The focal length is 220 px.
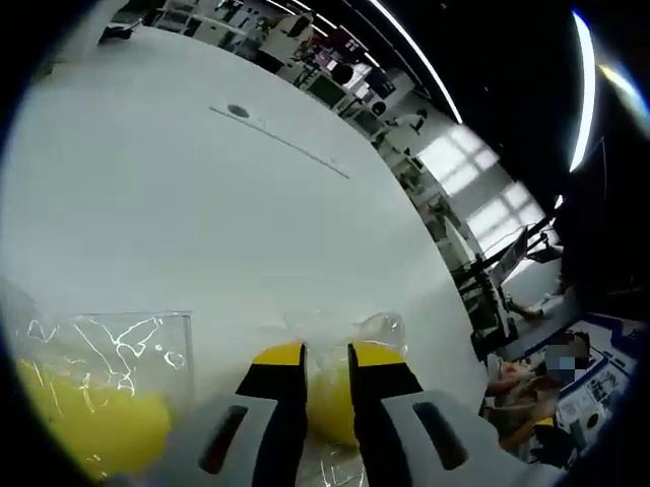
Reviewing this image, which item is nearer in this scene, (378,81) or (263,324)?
(263,324)

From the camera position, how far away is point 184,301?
0.343 feet

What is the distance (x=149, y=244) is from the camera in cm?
10.3

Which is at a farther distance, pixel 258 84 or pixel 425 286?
pixel 258 84

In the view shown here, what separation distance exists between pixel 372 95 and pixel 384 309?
3.773 m

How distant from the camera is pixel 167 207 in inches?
4.91

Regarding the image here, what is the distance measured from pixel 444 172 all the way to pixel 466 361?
5086 mm

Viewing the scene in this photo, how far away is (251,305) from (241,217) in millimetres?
78

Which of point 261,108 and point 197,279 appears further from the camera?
point 261,108

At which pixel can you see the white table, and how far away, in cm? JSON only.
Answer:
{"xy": [203, 202], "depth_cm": 15.2}

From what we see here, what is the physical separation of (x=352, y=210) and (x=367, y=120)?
2869mm

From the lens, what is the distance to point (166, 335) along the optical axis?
0.085 metres

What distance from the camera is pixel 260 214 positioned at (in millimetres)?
193

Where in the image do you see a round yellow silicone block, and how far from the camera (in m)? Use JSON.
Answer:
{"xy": [327, 404], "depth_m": 0.124}

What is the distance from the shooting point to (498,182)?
3.535m

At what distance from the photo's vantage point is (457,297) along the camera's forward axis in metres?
0.549

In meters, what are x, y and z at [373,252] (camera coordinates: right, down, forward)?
(0.065, 0.012, 0.309)

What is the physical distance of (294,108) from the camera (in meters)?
0.480

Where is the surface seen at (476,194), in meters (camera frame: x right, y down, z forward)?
(3.285, -1.095, 3.858)
